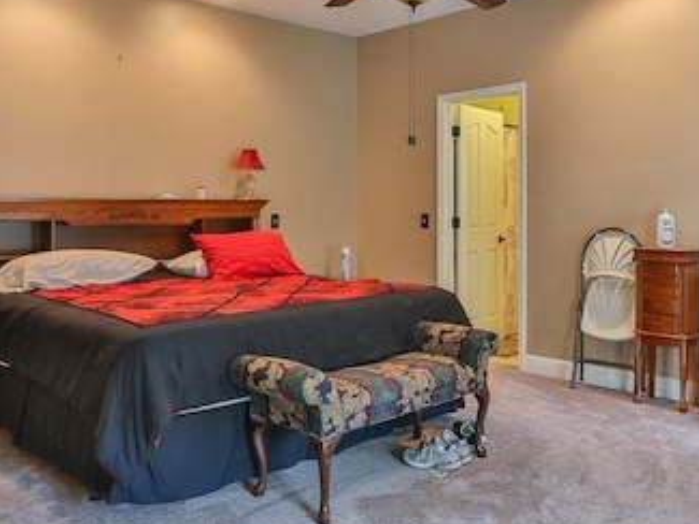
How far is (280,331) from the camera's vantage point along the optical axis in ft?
10.2

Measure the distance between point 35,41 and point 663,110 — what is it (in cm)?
400

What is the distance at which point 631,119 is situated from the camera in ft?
14.1

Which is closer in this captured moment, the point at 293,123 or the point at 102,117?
the point at 102,117

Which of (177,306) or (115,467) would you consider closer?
(115,467)

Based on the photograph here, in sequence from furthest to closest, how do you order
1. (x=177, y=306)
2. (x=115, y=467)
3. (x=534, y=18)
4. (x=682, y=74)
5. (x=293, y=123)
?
1. (x=293, y=123)
2. (x=534, y=18)
3. (x=682, y=74)
4. (x=177, y=306)
5. (x=115, y=467)

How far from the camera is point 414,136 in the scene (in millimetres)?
5649

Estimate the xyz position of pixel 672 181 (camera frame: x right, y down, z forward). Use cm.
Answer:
(202, -51, 411)

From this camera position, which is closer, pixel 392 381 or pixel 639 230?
pixel 392 381

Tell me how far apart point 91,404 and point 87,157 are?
244 centimetres

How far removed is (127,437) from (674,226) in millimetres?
3283

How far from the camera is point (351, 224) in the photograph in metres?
6.23

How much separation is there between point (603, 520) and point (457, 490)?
60cm

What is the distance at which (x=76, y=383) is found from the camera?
2.92 m

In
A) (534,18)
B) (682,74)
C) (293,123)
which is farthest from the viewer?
(293,123)

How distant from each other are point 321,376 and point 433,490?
28.7 inches

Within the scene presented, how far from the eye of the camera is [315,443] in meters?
2.64

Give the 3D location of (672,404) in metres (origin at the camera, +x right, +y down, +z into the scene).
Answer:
(1.95, 0.86, 4.04)

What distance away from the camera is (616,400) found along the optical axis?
164 inches

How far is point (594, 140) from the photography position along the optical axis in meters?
4.50

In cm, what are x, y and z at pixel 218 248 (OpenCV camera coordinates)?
(-86, -10, 467)

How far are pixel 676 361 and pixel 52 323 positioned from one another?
349 centimetres

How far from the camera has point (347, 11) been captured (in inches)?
210
